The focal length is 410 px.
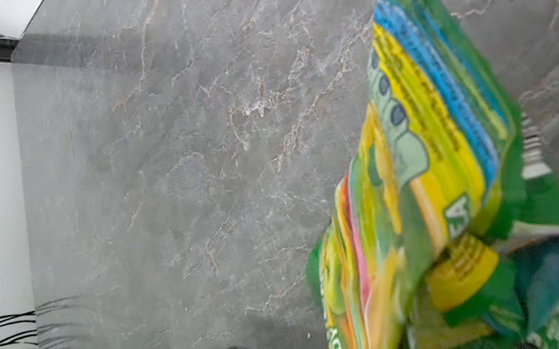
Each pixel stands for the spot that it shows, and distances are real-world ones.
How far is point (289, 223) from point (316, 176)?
3.4 cm

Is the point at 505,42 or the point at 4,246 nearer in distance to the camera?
the point at 505,42

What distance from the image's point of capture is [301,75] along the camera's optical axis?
8.23 inches

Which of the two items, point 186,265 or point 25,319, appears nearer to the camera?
point 186,265

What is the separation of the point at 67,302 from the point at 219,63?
1.396 ft

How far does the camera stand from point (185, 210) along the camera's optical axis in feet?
1.058

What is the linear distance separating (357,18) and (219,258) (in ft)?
0.587

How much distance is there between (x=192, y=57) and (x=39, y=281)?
0.521 m

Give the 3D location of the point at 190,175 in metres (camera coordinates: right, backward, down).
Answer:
(-0.058, -0.312, -0.001)

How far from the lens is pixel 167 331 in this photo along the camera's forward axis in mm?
365

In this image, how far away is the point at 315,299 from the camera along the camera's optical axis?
0.712 ft

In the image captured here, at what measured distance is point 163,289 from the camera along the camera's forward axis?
0.364 m

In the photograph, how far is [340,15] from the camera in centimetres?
18.3

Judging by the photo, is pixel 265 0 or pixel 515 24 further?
pixel 265 0

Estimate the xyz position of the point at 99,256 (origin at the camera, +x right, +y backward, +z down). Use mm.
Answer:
(-172, -478, 74)

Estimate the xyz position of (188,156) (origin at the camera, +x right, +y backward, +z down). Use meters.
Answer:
(-0.060, -0.311, -0.014)

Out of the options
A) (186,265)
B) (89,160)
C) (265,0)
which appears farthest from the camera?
(89,160)

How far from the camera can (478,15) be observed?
129 millimetres

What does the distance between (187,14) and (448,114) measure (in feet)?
0.841

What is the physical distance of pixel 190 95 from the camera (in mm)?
302

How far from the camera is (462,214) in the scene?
7.2 centimetres

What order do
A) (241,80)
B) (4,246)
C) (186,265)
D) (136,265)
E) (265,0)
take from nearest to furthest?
(265,0)
(241,80)
(186,265)
(136,265)
(4,246)

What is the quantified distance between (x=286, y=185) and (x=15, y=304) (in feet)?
2.285
